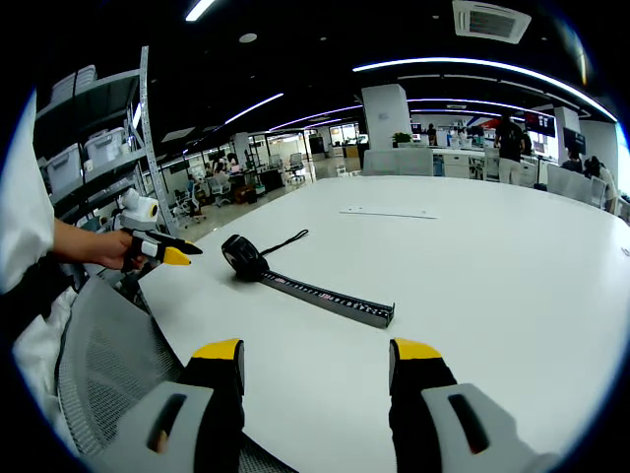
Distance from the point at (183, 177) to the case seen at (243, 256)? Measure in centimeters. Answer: 626.8 cm
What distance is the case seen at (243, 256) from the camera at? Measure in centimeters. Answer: 36.9 cm
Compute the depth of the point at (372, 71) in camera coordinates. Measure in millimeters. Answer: 3346 mm
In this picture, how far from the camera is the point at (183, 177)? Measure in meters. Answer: 4.947 m
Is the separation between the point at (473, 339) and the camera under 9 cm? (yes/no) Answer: no
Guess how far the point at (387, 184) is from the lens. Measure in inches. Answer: 35.6 in
